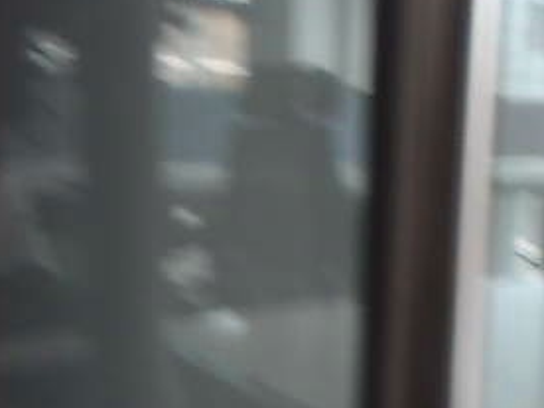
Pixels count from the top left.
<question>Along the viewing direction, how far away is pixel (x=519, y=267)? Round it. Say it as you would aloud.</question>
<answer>thirty centimetres</answer>
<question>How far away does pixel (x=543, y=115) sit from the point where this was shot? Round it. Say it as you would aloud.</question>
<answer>twenty-nine centimetres</answer>
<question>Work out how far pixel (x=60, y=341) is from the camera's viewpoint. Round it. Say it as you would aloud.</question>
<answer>twenty-two centimetres</answer>
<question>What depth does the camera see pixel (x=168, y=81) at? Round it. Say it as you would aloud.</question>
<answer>twenty-two centimetres</answer>
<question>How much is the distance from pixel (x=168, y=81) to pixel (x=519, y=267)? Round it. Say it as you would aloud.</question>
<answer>fourteen centimetres</answer>
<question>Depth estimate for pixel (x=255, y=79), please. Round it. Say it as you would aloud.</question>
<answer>twenty-three centimetres</answer>
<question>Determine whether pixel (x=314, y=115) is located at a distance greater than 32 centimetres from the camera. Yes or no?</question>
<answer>no</answer>
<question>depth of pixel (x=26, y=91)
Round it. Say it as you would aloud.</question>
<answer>twenty-one centimetres</answer>
